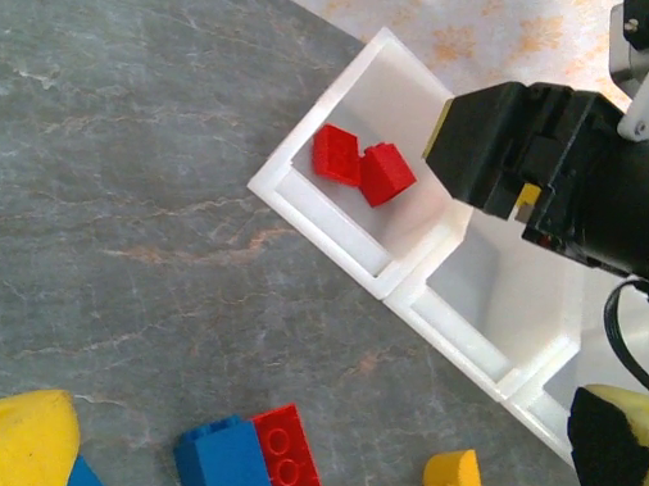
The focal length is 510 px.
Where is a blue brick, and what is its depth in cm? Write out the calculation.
Pixel: (221, 463)
Edges: (181, 483), (263, 460)
Size in pixels = √((263 - 181)² + (483 - 460)²) = 85 px
Actual size ≈ 4.2 cm
Depth = focal length × actual size / size in pixels = 510 × 4.2 / 85 = 25.2 cm
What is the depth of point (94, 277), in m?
0.272
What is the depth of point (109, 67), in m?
0.337
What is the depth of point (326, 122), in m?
0.433
